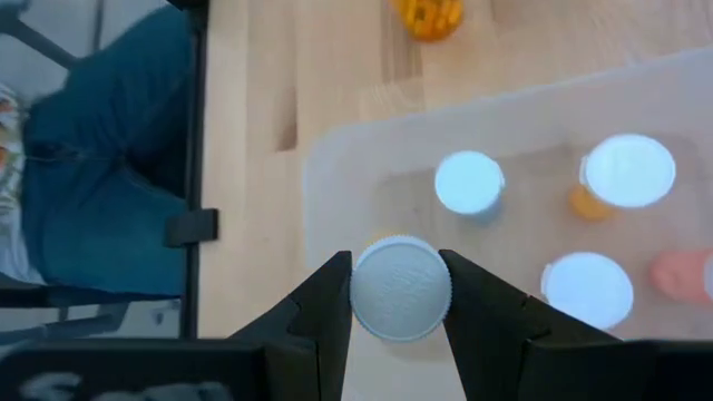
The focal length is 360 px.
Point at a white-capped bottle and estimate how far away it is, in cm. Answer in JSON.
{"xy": [400, 285], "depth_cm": 9.0}
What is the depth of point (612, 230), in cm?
17.5
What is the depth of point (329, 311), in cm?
6.8
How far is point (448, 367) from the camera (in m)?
0.196
